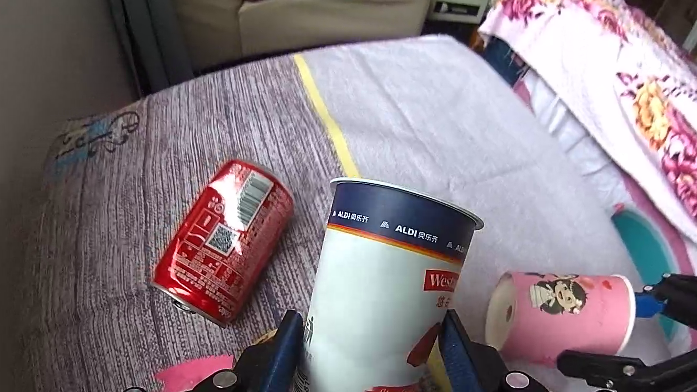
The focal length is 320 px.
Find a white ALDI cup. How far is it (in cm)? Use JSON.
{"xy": [393, 246], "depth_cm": 9.4}
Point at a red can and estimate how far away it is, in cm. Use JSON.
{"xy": [224, 242], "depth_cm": 16.7}
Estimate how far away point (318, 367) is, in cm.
10.0
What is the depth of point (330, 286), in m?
0.100
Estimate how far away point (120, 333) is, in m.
0.173
